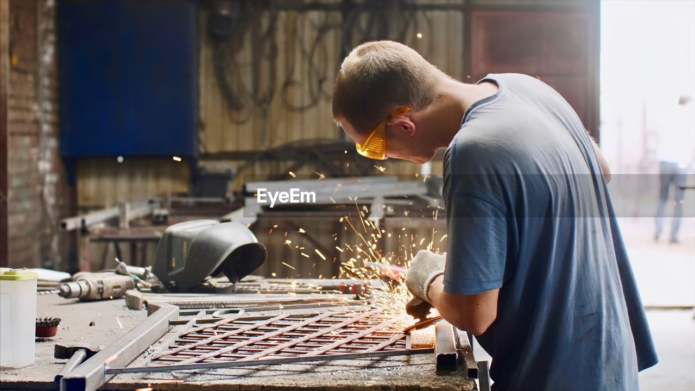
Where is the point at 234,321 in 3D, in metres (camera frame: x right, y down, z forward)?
(-0.37, 0.41, 2.13)

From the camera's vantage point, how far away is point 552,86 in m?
8.12

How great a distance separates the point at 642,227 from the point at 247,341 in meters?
10.0

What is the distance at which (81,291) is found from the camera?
2.50 meters

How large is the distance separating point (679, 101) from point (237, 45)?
5334 mm

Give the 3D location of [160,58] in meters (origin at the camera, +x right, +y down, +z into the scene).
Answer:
(-2.28, -1.68, 7.92)

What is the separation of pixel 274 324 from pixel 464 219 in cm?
102

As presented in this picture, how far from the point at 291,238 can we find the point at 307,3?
3.16m

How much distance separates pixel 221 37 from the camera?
26.7ft

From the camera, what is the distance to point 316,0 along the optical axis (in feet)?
26.9

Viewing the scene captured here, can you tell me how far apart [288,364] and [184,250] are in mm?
1084

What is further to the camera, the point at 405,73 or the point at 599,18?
the point at 599,18

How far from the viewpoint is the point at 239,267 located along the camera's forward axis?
111 inches

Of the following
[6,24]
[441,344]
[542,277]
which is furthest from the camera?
[6,24]

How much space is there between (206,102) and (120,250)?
2245mm

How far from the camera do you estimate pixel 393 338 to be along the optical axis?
1875mm

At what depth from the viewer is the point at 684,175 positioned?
754 centimetres

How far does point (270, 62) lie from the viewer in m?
8.26

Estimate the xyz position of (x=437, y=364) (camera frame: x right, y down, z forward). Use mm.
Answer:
(220, 411, 1576)

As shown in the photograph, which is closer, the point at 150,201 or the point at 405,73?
the point at 405,73

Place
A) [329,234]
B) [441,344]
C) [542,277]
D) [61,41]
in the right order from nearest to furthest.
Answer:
[542,277] < [441,344] < [329,234] < [61,41]

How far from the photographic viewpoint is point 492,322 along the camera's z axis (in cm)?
139

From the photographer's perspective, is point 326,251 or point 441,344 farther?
point 326,251
